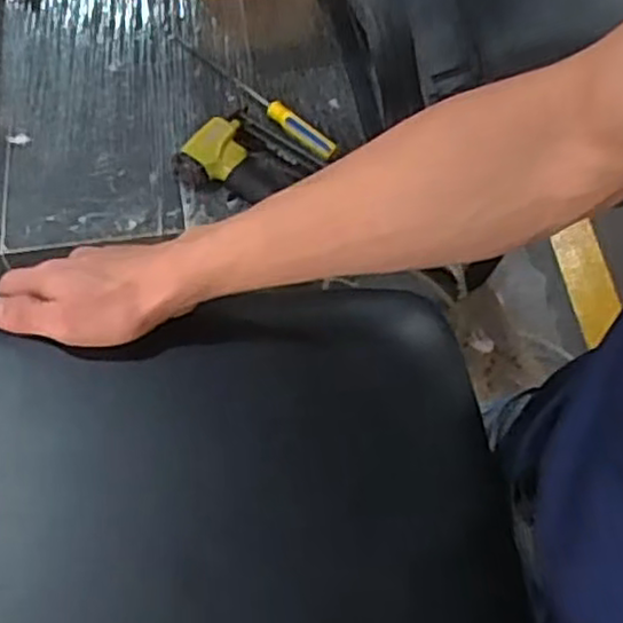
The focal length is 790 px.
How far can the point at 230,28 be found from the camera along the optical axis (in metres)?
1.212

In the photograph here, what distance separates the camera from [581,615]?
0.380 meters

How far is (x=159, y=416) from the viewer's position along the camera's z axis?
0.474 m

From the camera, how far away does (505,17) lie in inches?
40.19

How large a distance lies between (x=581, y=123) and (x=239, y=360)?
0.774 ft

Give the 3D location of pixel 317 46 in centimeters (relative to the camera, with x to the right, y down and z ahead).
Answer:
(0.6, -38.6, 114.0)

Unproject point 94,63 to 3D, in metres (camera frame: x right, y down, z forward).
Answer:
(-0.314, -0.358, 1.098)

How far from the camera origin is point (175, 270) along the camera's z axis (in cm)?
45.3

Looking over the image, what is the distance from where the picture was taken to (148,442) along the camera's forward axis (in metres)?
0.470

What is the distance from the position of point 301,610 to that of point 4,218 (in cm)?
72.4

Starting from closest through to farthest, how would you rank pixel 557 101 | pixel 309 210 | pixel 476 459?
pixel 557 101 → pixel 309 210 → pixel 476 459

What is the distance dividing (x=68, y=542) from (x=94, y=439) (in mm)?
60

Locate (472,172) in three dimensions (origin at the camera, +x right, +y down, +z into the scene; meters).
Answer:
(0.080, -0.071, 0.408)

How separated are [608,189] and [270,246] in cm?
17.4

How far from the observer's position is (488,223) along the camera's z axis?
0.418 meters

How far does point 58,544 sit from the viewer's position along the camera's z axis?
1.456 feet

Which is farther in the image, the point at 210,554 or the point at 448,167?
the point at 210,554

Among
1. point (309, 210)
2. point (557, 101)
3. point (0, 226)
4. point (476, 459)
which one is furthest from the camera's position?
point (0, 226)

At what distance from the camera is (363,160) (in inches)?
17.18

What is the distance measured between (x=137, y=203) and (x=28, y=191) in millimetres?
152

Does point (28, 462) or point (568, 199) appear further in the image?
point (28, 462)

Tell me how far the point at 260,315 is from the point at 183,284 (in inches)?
3.15
